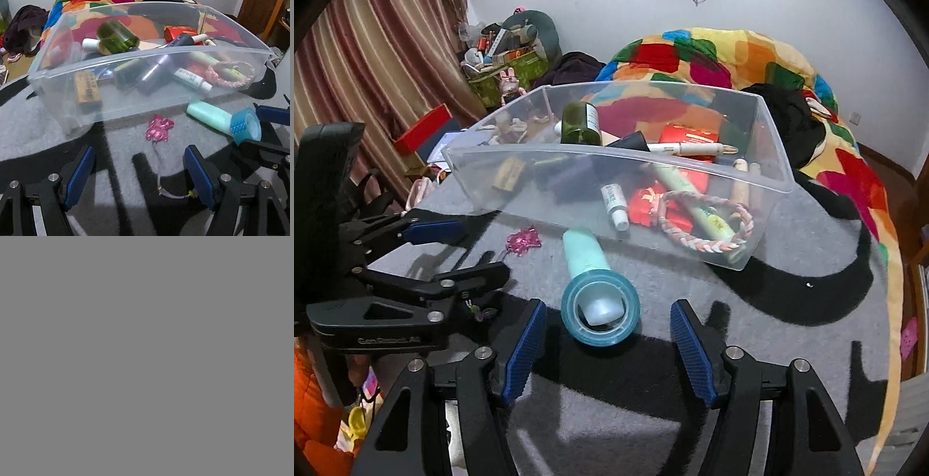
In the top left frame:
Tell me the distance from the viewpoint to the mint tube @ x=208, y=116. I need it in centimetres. 14.1 cm
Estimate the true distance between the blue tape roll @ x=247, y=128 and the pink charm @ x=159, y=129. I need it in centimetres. 8.5 cm
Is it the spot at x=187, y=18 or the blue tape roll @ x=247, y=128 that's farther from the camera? the spot at x=187, y=18
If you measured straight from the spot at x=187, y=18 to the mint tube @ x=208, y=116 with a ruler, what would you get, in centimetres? 19.3 cm
